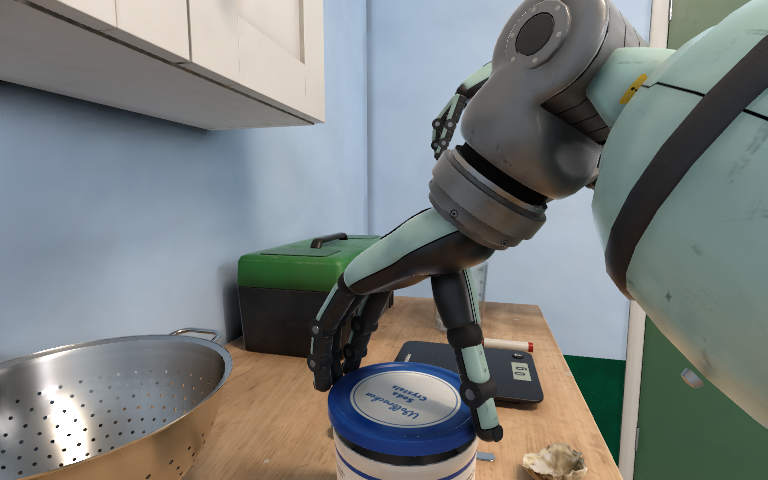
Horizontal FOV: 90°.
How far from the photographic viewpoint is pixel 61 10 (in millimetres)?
247

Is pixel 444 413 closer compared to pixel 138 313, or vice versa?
pixel 444 413

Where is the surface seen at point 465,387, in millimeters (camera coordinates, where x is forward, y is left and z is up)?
(236, -50, -91)

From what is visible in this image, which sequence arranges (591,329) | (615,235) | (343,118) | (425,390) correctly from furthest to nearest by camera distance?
1. (591,329)
2. (343,118)
3. (425,390)
4. (615,235)

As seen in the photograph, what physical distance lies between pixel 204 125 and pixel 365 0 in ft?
3.873

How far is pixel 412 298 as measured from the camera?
1071mm

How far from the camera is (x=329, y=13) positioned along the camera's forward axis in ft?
3.874

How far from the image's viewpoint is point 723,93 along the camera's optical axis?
0.088 metres

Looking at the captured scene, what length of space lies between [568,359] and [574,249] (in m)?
0.428

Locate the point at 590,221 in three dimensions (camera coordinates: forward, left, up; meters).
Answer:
(1.409, -0.757, 0.068)

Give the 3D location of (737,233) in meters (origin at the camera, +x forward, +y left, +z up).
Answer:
(0.084, -0.078, 0.001)

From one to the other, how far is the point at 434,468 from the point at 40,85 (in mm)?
526

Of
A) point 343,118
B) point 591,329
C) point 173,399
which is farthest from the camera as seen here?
point 591,329

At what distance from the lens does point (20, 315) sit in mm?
412

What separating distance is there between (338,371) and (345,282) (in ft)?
0.297

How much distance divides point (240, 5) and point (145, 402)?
44.8 centimetres

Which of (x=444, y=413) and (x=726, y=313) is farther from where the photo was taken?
(x=444, y=413)

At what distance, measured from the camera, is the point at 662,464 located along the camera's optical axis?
1.446m

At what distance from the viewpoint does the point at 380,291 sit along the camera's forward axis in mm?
274

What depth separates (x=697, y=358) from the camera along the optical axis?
10.8cm

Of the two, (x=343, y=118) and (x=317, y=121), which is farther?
(x=343, y=118)

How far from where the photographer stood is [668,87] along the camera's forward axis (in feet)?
0.343

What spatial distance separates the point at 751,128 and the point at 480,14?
159.4 cm
